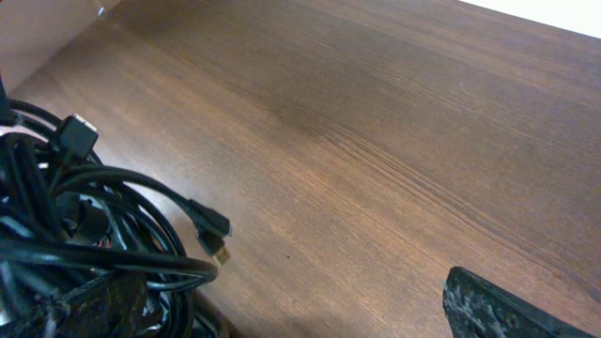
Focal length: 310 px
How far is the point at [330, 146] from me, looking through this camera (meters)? 0.526 m.
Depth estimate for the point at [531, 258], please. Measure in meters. 0.397 m.
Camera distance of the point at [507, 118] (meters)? 0.490 m.
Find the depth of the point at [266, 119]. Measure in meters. 0.578 m.
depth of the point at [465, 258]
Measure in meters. 0.411 m.
